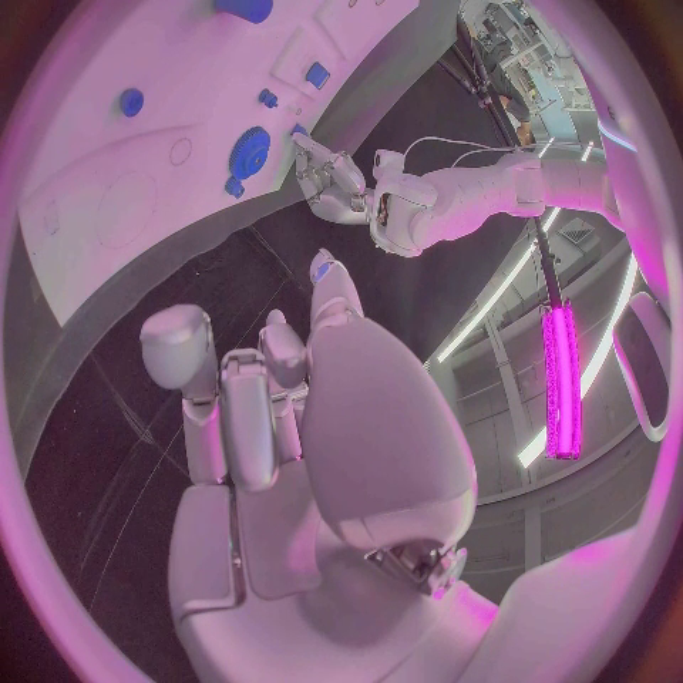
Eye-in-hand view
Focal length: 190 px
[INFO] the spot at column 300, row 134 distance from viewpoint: 23cm
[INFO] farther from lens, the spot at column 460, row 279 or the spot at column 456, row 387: the spot at column 456, row 387
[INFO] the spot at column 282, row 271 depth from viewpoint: 105cm
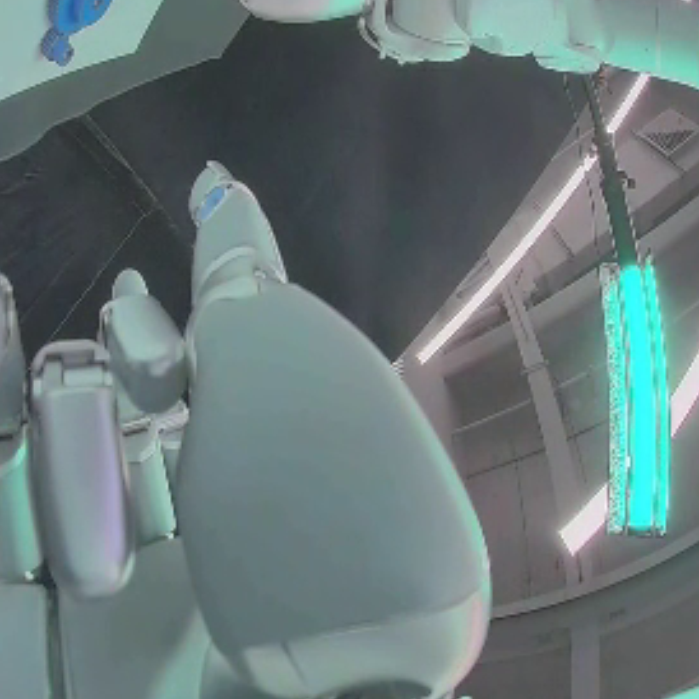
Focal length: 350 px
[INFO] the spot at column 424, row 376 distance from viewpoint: 305cm
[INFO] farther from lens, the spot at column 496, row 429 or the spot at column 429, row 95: the spot at column 496, row 429
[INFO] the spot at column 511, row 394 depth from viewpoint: 294cm
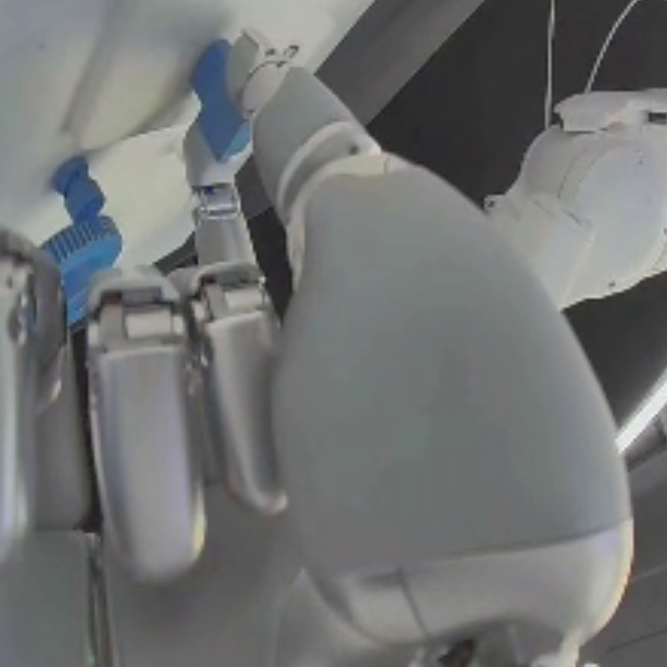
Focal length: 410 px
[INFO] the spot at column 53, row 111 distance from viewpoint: 9cm
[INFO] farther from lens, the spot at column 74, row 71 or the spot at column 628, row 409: the spot at column 628, row 409
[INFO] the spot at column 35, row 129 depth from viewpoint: 9cm
